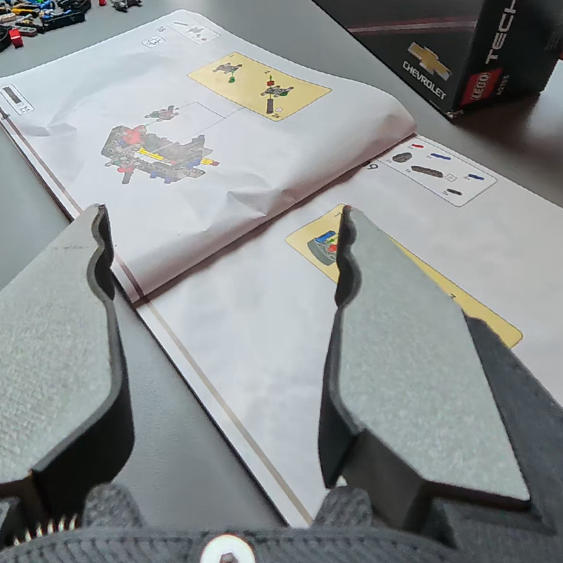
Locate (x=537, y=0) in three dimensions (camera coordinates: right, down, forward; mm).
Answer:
(129, -146, 244)

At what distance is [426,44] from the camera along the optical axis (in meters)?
0.286

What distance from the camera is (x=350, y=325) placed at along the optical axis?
0.299 ft

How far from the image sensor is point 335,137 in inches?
10.07

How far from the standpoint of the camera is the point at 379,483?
72 millimetres

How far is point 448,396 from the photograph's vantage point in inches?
3.14

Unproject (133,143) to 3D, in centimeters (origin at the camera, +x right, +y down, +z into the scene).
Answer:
(-9.2, -8.6, 26.7)

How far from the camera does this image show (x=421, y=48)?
0.292 meters

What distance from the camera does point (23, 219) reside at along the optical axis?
0.792 ft

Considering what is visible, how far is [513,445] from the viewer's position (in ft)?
0.242

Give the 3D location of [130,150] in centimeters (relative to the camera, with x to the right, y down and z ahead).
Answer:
(-9.3, -8.1, 26.4)

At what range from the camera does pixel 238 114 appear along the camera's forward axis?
0.286 m
